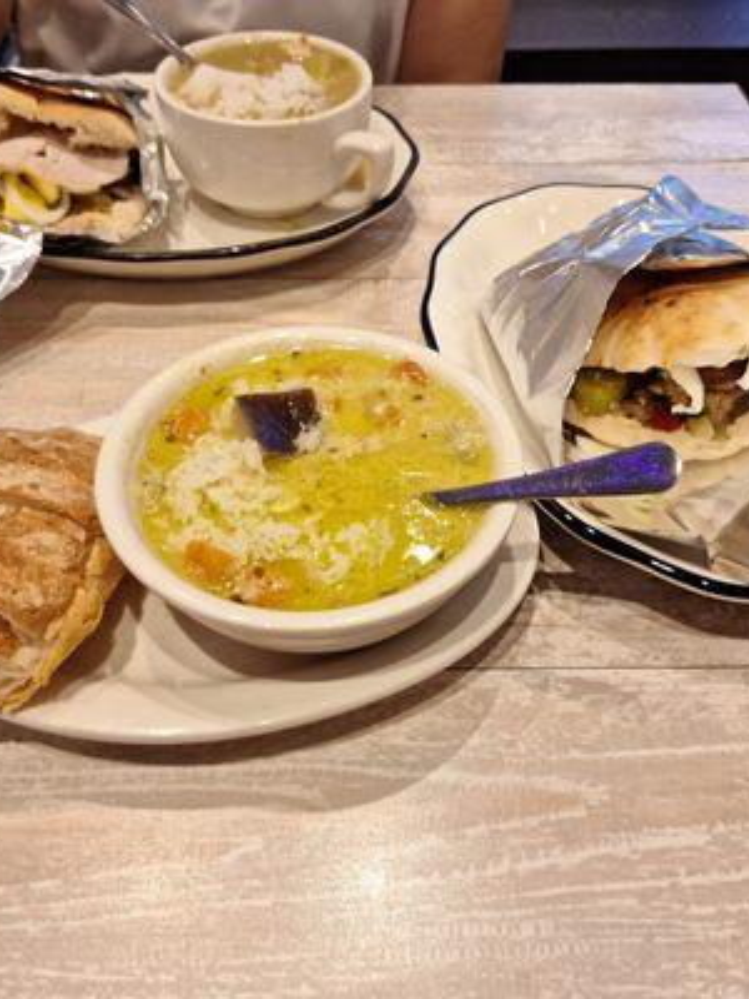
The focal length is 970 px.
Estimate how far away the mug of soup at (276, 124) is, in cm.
53.9
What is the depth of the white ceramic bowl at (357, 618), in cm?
32.7
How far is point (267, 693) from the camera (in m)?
0.338
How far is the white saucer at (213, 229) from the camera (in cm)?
55.1
